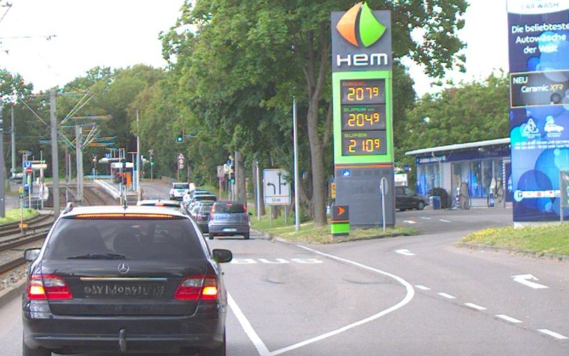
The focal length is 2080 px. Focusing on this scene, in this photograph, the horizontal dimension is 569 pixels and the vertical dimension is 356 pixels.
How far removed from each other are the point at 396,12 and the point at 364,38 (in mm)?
1447

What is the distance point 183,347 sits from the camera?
661 inches

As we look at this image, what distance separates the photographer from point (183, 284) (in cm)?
1686

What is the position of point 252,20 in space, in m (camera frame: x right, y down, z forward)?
(-1.13, -5.54, 73.90)

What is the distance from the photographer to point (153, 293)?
55.4ft

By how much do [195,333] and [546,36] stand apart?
4415cm

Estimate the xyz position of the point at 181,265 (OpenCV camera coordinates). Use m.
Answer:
(-0.83, 0.71, 16.89)

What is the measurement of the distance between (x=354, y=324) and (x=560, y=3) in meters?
35.5

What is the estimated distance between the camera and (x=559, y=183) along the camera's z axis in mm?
59700

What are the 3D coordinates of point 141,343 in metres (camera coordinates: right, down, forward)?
(-1.15, 1.32, 16.66)

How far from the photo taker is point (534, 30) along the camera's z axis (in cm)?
6009

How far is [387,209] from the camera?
7210 centimetres

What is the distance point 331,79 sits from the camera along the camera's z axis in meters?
77.0

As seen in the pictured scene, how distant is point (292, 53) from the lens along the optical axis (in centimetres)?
7464

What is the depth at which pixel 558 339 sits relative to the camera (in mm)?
22931

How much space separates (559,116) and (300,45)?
18930 mm

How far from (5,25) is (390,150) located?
1725 centimetres
